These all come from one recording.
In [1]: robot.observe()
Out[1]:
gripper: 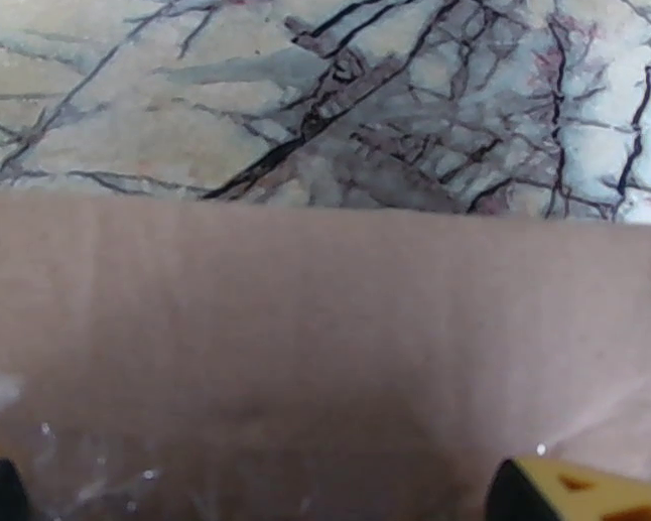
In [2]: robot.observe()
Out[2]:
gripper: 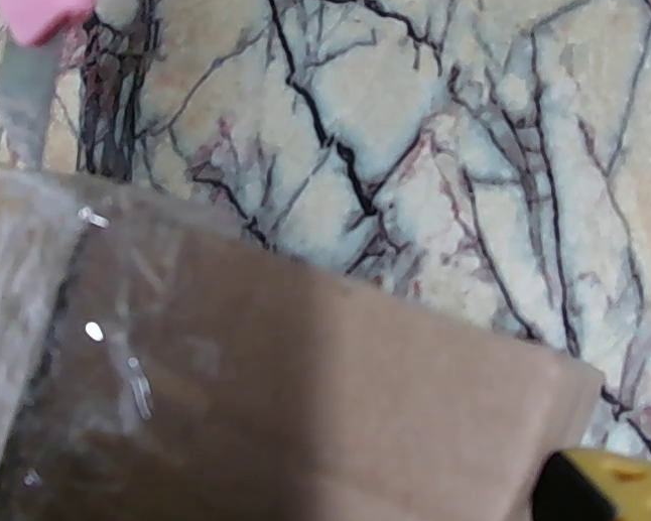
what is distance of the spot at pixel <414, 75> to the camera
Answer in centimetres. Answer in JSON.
{"estimate_cm": 27.2}
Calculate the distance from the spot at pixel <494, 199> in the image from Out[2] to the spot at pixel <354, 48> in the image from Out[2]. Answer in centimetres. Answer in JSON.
{"estimate_cm": 9.5}
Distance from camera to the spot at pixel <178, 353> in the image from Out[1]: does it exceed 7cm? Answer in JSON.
{"estimate": true}
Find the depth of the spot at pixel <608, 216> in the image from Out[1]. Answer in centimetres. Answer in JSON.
{"estimate_cm": 30.6}
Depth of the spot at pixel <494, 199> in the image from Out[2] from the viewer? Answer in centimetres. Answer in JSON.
{"estimate_cm": 24.9}
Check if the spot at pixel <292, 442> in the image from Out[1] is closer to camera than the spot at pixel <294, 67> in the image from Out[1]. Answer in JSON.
{"estimate": true}
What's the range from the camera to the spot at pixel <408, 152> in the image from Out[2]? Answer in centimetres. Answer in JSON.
{"estimate_cm": 26.8}
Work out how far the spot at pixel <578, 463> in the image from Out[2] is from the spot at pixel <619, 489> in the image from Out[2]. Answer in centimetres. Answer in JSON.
{"estimate_cm": 1.0}
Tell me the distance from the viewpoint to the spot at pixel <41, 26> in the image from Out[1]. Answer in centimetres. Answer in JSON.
{"estimate_cm": 27.4}
